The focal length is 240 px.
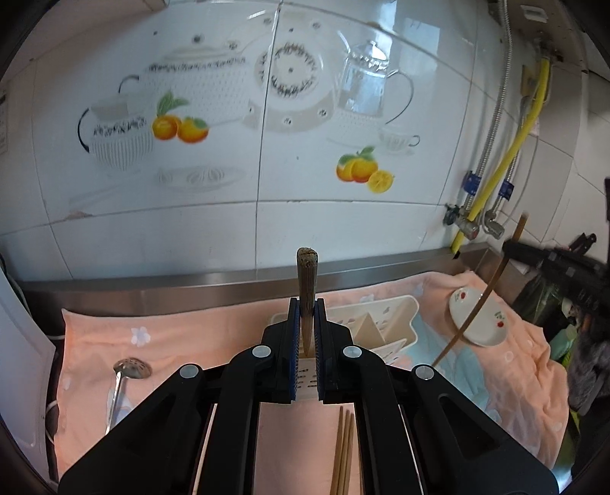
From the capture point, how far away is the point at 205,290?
1.010 feet

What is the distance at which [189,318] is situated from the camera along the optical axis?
0.31 meters

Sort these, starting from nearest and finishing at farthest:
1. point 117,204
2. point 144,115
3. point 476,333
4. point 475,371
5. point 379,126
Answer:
1. point 144,115
2. point 117,204
3. point 379,126
4. point 475,371
5. point 476,333

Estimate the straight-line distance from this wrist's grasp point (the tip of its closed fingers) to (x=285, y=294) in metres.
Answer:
0.23

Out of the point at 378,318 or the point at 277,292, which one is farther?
the point at 277,292

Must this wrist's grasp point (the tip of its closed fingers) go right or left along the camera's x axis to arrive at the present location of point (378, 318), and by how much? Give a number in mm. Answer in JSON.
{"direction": "right", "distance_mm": 98}

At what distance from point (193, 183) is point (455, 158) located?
0.42 metres

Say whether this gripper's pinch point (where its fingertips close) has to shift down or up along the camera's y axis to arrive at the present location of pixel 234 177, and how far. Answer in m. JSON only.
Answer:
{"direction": "up", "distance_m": 0.115}

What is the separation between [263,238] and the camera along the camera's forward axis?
1.048 feet

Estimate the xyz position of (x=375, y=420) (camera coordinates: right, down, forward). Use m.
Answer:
(0.017, 0.043, 0.044)

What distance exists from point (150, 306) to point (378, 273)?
15.28 inches

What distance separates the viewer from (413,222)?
40.0 cm

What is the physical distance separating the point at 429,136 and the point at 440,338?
38.8 centimetres

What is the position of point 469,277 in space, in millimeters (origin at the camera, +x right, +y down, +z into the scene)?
(423, 82, 503)

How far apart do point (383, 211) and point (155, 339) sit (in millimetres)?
425

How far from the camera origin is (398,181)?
33.5 centimetres

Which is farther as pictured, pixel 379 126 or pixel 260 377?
pixel 379 126

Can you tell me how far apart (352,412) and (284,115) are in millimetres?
402

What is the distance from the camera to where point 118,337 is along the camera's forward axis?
277 mm

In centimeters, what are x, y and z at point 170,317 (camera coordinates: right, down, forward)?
(-20.9, 10.9, 30.4)

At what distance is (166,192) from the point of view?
237mm

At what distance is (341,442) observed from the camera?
0.23 m

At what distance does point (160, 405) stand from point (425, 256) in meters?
0.50

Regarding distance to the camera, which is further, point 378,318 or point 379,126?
point 378,318

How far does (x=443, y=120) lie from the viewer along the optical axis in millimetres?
289

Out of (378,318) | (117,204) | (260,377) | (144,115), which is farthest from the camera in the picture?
(378,318)

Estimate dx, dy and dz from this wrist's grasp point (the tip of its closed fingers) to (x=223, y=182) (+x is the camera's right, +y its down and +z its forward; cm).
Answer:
(-9.8, -10.9, 12.6)
